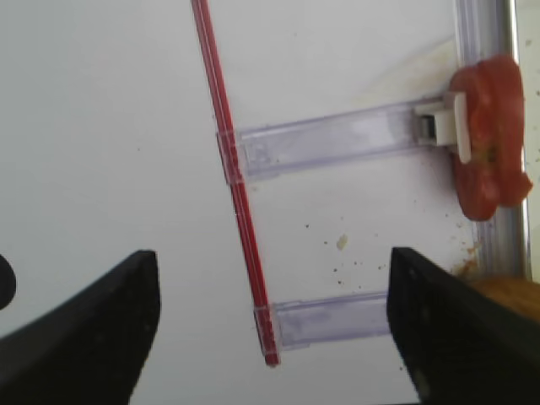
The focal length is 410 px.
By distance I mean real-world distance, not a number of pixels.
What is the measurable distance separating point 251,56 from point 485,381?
24.4cm

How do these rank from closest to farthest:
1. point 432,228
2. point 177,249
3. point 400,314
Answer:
point 400,314 < point 432,228 < point 177,249

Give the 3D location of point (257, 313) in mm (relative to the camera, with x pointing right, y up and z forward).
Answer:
(-10, -101, 322)

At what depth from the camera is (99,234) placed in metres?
0.32

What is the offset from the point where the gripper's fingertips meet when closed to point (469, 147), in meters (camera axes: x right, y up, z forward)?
(0.109, 0.048, 0.110)

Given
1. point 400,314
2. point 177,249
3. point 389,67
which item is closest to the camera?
point 400,314

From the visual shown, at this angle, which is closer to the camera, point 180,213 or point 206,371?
point 180,213

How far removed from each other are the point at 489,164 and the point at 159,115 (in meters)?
0.21

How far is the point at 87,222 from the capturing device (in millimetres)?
318

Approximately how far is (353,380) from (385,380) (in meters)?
0.02

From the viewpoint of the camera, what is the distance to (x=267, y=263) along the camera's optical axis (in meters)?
0.31

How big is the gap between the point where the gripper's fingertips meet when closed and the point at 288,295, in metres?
0.20

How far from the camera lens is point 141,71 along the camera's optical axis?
28.7cm

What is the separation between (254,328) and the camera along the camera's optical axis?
1.066ft

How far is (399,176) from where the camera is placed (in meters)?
0.29

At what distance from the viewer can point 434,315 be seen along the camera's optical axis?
92 mm

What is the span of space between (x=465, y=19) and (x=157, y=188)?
0.773ft

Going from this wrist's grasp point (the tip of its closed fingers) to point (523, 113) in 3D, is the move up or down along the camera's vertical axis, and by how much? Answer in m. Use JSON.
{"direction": "up", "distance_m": 0.063}

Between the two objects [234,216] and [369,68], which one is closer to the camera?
[369,68]

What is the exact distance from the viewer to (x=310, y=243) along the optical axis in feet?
1.00

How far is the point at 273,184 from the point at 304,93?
0.221ft

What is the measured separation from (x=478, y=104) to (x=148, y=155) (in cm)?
21.5

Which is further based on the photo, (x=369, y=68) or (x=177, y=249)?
(x=177, y=249)

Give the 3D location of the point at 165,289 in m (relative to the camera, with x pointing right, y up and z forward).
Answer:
(-0.082, -0.084, 0.325)

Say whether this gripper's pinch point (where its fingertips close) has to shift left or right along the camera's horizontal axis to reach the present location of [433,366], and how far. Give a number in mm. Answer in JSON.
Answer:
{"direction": "right", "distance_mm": 35}

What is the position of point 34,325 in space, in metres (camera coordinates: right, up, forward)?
(-0.045, -0.027, 0.079)

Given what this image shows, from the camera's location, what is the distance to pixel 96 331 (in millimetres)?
82
